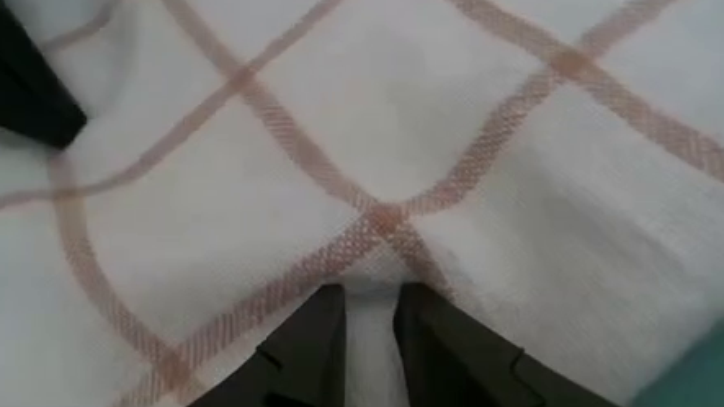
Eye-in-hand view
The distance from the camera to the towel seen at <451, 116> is 12.7cm.
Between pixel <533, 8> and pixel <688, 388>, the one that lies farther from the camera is pixel <533, 8>.
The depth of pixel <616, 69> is 12.1cm.
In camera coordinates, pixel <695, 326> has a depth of 10.5cm.
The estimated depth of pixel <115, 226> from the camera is 13.5cm.
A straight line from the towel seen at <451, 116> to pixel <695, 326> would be 6.5cm long.
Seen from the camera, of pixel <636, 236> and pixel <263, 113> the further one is pixel <263, 113>.
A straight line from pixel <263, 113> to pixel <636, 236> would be 9.1cm long.
